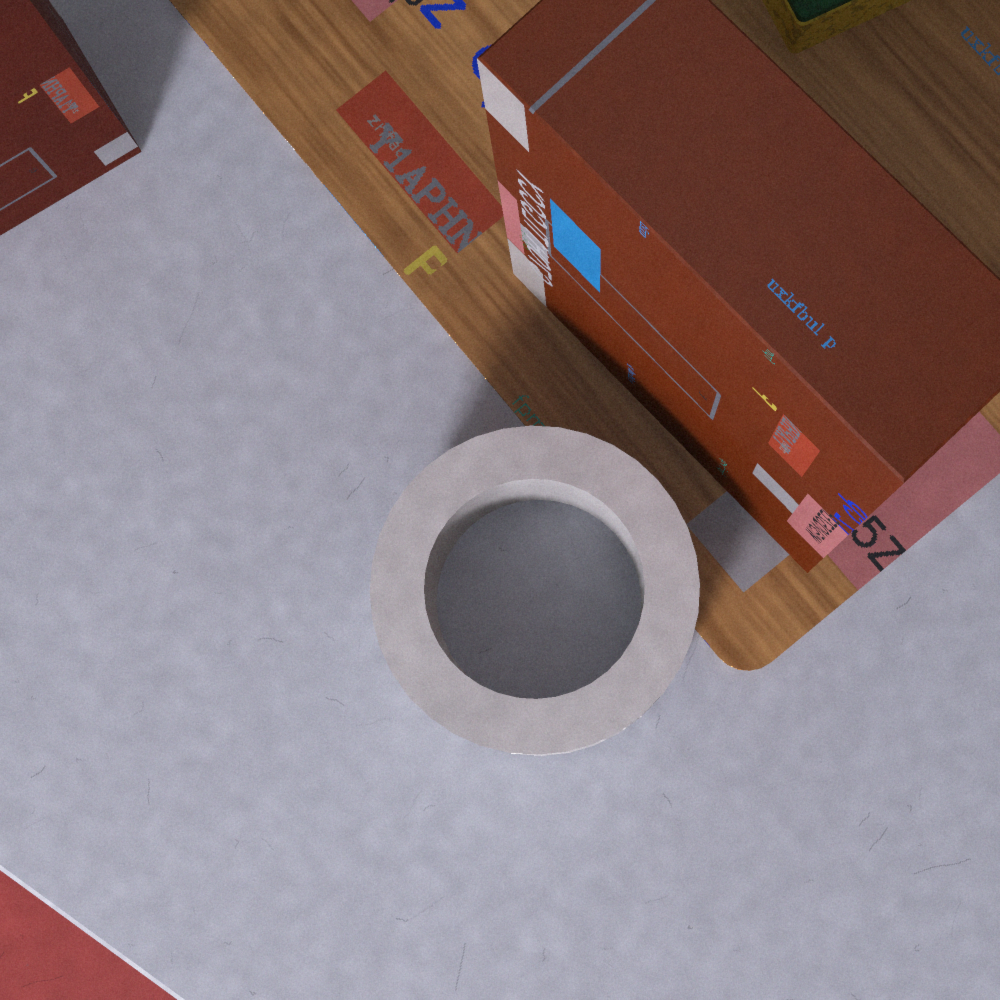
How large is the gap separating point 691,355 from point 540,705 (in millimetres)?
139

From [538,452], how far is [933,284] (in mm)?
191

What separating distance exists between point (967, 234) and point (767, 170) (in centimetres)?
23.1

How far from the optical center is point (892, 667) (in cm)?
63.6

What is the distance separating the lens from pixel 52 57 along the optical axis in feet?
1.917

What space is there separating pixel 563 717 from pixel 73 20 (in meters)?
0.343

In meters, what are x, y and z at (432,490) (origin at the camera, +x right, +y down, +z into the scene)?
(-0.023, -0.003, 0.605)

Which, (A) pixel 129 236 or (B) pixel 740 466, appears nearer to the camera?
(B) pixel 740 466

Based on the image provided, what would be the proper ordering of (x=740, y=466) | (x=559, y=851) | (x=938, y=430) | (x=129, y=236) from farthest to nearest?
(x=129, y=236) → (x=559, y=851) → (x=740, y=466) → (x=938, y=430)

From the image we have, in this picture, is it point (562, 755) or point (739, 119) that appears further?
point (562, 755)

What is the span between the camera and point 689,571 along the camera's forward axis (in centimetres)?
59.5

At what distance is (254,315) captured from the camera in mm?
670

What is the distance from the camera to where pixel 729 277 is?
44.8 centimetres

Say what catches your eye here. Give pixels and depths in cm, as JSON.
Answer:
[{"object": "box", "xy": [736, 259], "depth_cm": 44.9}]

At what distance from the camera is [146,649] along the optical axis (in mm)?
652

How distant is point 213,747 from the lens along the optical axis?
2.117 feet

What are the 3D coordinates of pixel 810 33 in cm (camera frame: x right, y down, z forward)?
(11.7, -17.6, 65.5)

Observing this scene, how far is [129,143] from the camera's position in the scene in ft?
2.197
